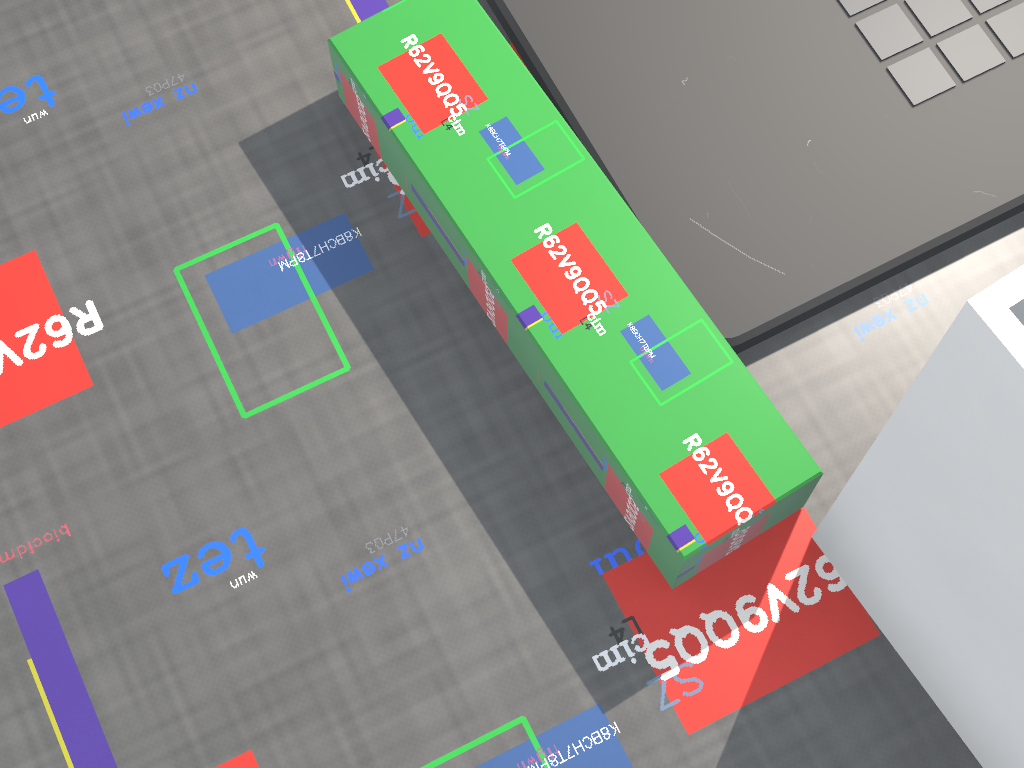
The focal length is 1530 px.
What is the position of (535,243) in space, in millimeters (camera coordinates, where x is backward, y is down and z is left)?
(-446, -41, -7)

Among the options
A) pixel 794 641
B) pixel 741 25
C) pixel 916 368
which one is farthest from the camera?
pixel 741 25

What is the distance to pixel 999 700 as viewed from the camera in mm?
387

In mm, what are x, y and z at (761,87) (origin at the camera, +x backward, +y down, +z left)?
(-490, -95, -80)

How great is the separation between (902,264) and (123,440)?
244 millimetres

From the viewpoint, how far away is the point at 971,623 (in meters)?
0.376

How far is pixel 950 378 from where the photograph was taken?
12.37 inches

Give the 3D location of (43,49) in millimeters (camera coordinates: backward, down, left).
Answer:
(-512, -112, 157)

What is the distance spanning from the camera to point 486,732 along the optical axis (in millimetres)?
430

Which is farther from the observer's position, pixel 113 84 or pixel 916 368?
pixel 113 84

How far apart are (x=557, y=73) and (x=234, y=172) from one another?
0.109m

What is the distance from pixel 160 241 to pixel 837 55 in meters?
0.226

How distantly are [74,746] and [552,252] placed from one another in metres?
0.195

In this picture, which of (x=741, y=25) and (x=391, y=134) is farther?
(x=741, y=25)

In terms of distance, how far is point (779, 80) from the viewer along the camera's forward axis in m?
0.491

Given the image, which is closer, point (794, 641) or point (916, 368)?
point (794, 641)

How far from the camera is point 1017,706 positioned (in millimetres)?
378

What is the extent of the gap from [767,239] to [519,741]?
0.169m

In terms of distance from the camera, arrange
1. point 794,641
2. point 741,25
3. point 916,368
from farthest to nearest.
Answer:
point 741,25 > point 916,368 > point 794,641

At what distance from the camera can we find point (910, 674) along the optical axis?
435 millimetres

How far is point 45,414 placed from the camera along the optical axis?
1.526 ft

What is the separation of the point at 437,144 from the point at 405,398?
0.077 m

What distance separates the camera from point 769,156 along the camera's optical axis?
1.578 ft
